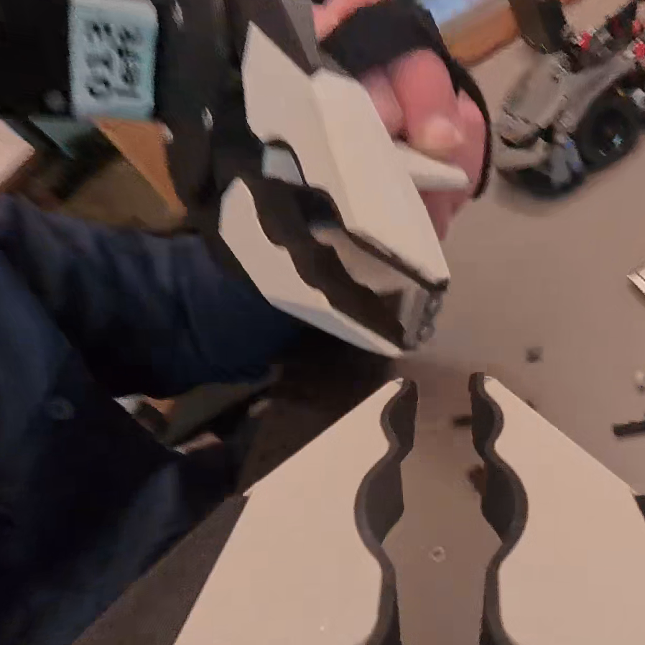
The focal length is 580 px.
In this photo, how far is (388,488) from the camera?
0.099 metres

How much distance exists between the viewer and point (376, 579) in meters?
0.073

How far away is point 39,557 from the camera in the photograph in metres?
0.346

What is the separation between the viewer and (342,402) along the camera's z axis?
1.162ft

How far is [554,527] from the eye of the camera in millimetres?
78

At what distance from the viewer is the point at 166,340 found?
451 millimetres

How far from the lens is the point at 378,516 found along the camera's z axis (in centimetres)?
9.9

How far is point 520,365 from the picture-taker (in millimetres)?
308

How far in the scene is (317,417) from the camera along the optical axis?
358mm
